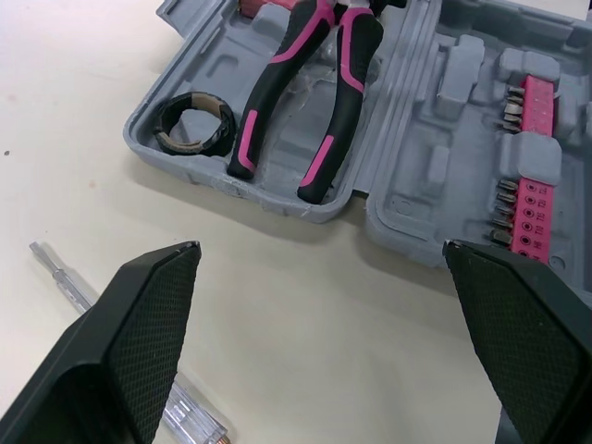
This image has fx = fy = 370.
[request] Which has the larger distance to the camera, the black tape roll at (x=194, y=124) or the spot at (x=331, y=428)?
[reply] the black tape roll at (x=194, y=124)
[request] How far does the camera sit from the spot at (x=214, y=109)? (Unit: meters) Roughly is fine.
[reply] 0.20 m
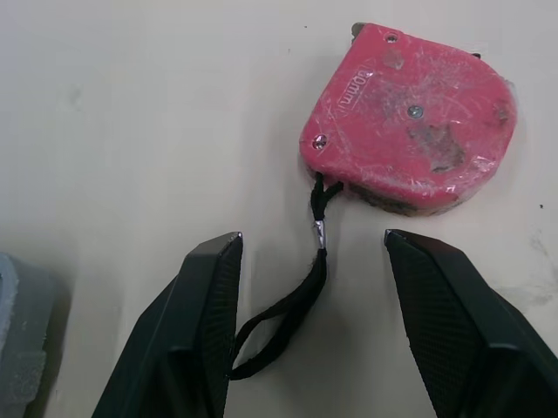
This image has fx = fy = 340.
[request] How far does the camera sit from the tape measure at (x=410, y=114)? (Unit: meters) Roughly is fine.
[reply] 0.10 m
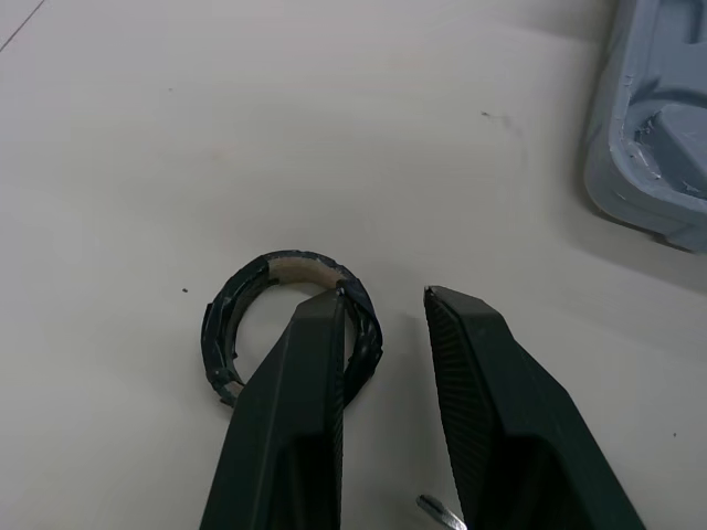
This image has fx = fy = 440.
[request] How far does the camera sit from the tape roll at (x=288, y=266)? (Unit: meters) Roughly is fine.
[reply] 0.11 m
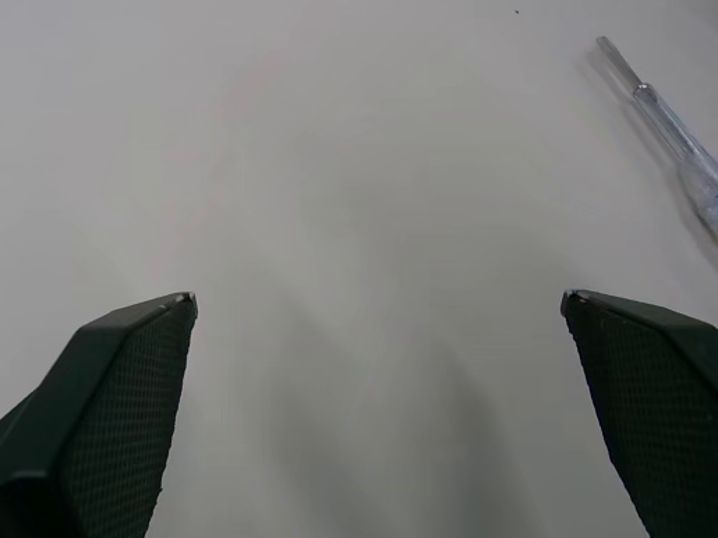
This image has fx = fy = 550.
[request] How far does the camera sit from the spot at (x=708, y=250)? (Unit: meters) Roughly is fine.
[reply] 0.14 m
